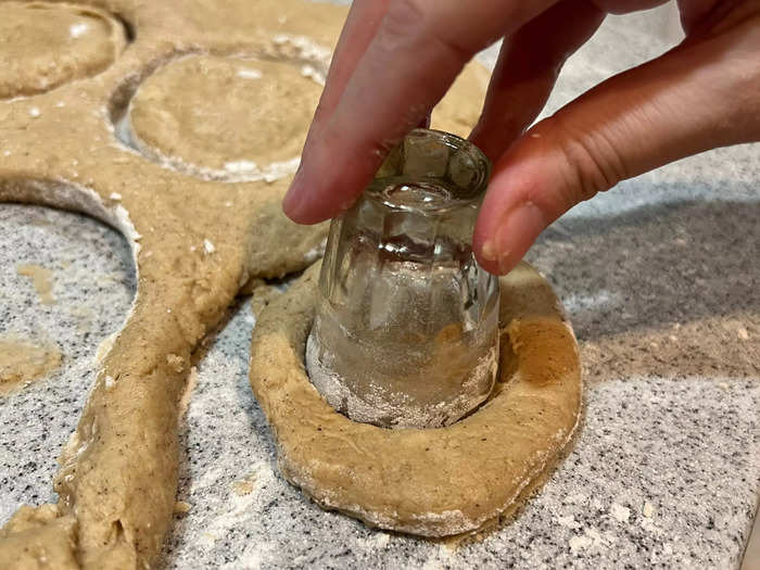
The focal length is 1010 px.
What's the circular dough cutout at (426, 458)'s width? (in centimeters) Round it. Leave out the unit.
8
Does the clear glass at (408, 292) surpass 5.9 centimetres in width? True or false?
False.
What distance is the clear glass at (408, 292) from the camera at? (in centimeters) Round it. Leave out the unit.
25
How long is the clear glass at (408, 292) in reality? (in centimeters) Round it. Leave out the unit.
7
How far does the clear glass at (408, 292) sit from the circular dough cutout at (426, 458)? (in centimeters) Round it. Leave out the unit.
4
